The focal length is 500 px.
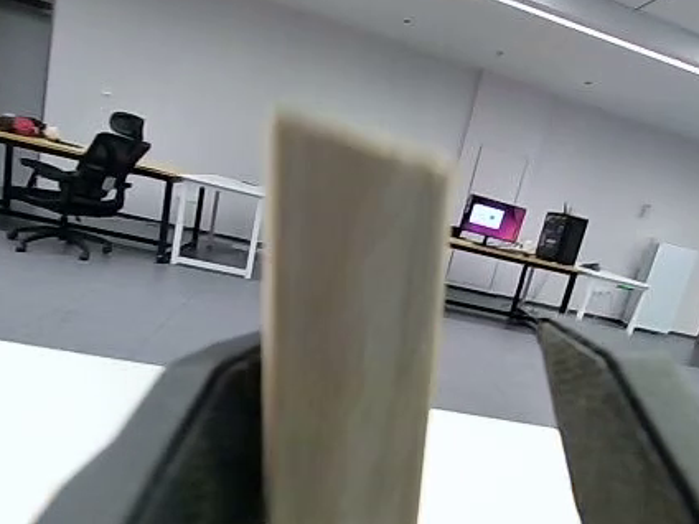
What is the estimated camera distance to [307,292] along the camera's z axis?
2.73 inches

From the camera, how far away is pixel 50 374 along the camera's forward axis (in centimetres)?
47.7

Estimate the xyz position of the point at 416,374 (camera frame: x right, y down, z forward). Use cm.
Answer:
(1.0, 1.7, 7.4)

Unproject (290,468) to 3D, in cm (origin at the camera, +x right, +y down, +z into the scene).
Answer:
(-0.9, 3.1, 7.2)

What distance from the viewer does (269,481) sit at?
0.075 m

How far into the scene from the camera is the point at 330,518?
0.244 ft

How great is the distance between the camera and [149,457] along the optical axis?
6.0 cm

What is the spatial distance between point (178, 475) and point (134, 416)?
11 mm

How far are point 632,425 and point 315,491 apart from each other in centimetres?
4.6

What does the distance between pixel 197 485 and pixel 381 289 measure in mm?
36

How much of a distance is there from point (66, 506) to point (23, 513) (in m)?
0.333

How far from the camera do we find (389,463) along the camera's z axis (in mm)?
75

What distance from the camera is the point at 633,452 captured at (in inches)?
2.48

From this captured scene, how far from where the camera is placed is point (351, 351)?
7.1 centimetres

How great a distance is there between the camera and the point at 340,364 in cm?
7.1

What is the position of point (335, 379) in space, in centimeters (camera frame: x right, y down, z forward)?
(-0.2, 1.7, 7.1)

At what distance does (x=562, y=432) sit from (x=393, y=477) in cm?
3.4
